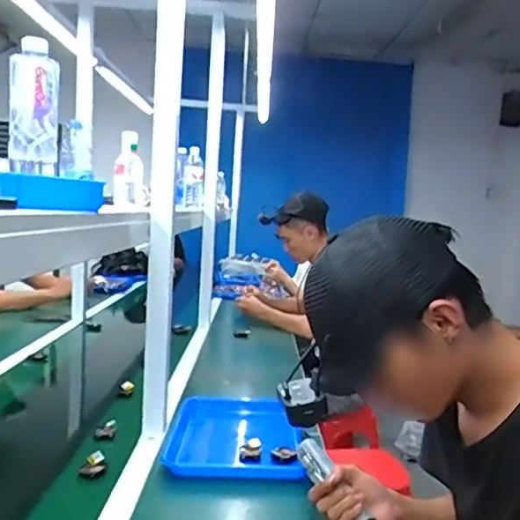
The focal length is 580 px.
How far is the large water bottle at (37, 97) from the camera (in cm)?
80.9
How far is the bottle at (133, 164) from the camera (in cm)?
159.4
